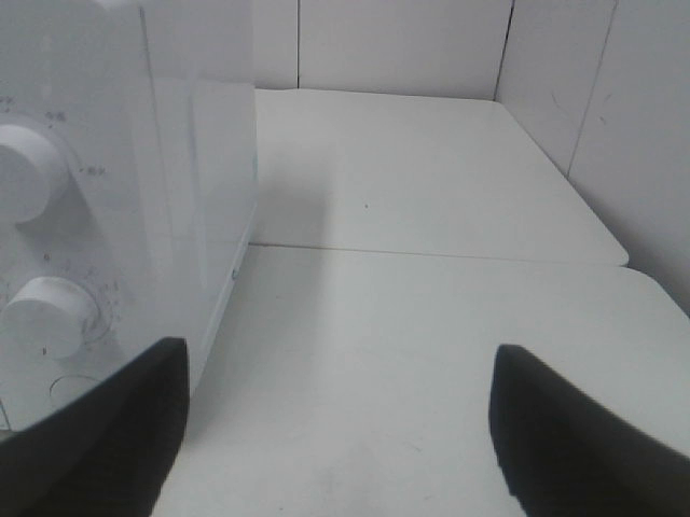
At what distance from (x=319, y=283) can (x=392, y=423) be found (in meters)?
0.16

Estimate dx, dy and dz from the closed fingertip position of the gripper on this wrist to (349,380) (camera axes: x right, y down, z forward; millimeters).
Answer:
(3, 67, 251)

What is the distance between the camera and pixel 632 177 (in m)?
0.58

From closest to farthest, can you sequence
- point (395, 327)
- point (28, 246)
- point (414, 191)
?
point (28, 246) < point (395, 327) < point (414, 191)

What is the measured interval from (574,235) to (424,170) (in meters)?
0.21

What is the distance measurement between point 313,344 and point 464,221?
262 mm

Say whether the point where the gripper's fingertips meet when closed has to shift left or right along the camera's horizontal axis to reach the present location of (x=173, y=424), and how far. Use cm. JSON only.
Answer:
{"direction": "left", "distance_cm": 3.5}

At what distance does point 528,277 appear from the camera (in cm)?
50.0

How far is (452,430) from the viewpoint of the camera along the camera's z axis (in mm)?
340

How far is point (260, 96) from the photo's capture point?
0.95 metres

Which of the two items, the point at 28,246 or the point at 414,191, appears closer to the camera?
the point at 28,246

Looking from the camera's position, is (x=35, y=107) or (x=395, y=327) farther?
(x=395, y=327)

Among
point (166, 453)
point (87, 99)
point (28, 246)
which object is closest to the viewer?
point (166, 453)

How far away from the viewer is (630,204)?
1.919 feet

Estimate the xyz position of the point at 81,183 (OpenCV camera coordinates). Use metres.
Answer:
(-0.111, -0.023, 0.227)

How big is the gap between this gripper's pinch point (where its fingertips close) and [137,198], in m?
0.15

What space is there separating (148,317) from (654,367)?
0.36 meters

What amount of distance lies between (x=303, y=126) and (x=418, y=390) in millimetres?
550

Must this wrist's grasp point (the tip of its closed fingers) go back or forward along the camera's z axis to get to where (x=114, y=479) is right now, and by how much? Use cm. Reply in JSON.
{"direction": "back", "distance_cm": 3.9}

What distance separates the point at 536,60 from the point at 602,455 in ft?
2.74

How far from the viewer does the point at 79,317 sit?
0.25 meters

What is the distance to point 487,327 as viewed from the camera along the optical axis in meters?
0.43

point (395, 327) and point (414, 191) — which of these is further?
point (414, 191)

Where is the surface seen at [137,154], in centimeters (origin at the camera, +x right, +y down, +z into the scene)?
(-8.6, -3.5, 22.4)

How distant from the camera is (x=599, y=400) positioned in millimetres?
372

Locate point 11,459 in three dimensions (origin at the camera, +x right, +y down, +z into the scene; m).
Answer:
(-0.042, 0.028, 0.068)

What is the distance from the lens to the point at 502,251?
0.54 m
